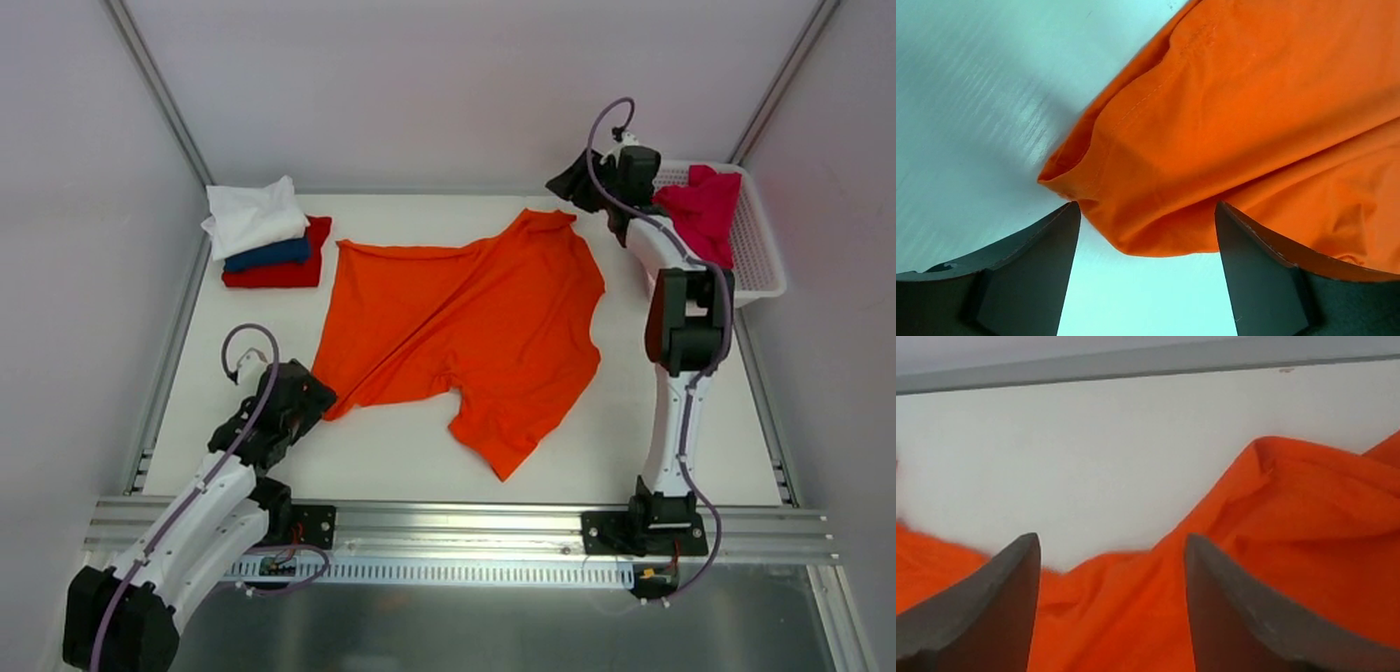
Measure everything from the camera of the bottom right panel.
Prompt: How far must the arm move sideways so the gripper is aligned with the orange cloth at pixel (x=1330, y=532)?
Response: 11.8 cm to the right

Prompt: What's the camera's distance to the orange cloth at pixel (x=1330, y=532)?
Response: roughly 28.3 cm

